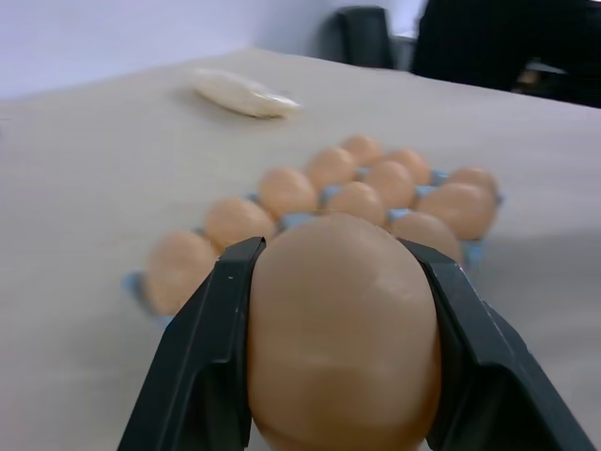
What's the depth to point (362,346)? 2.4 inches
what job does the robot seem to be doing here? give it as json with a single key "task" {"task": "moving eggs to or from a carton"}
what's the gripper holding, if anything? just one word egg
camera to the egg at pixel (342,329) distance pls 2.5 inches
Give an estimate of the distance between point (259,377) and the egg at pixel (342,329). 0.7 inches
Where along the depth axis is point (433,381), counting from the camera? 2.5 inches
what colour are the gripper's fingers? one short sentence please the gripper's fingers are black.
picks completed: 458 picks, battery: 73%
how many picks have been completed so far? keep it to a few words 458 picks
